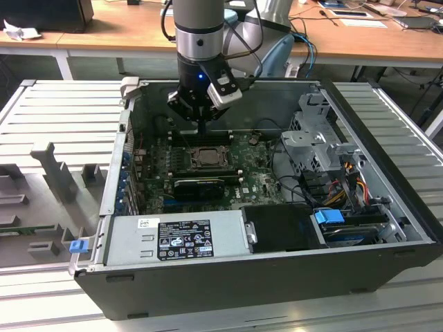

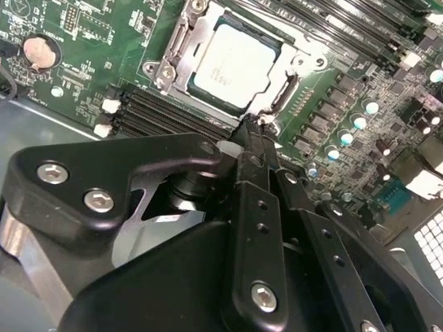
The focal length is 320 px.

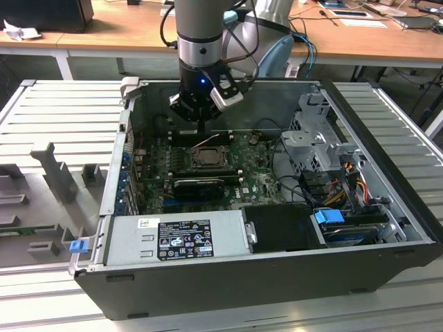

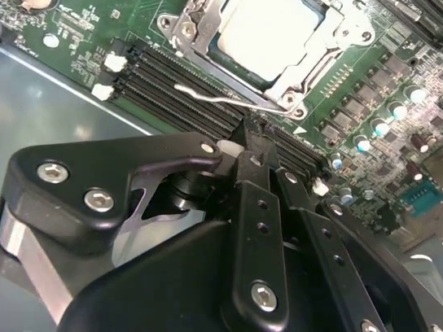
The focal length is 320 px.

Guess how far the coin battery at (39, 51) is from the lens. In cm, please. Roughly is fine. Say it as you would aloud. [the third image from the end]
Twenty centimetres.
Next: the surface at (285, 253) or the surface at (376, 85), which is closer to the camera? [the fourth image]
The surface at (285, 253).
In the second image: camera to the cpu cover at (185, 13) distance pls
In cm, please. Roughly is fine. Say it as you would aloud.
Nineteen centimetres.
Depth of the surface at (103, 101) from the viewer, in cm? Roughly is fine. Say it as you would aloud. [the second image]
Twenty-three centimetres.
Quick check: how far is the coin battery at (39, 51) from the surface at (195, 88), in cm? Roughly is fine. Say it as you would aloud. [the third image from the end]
Ten centimetres.
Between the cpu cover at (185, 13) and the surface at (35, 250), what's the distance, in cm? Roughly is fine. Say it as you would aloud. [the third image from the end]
Sixteen centimetres.
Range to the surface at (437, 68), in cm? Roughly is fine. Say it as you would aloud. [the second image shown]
Nineteen centimetres.
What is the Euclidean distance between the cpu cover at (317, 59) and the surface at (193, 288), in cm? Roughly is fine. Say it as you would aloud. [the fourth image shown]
Fifteen centimetres.
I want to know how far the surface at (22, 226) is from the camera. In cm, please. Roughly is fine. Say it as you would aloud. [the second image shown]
Seven centimetres.
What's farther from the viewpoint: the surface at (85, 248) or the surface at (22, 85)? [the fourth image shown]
The surface at (22, 85).
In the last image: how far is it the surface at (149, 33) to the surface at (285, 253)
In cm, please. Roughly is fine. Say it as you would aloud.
Fifteen centimetres.
